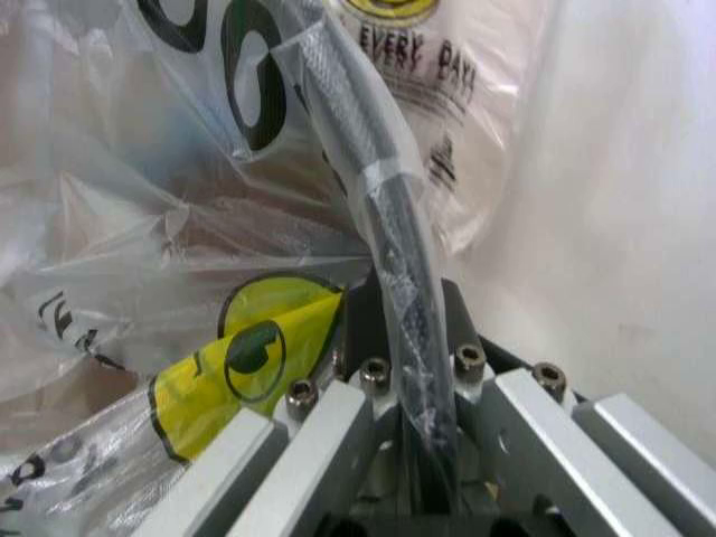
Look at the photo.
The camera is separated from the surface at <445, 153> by 37 cm.
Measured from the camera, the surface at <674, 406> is 41 cm away.
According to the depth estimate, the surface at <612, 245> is 36 cm from the camera.
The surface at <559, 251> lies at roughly 39 cm from the camera.
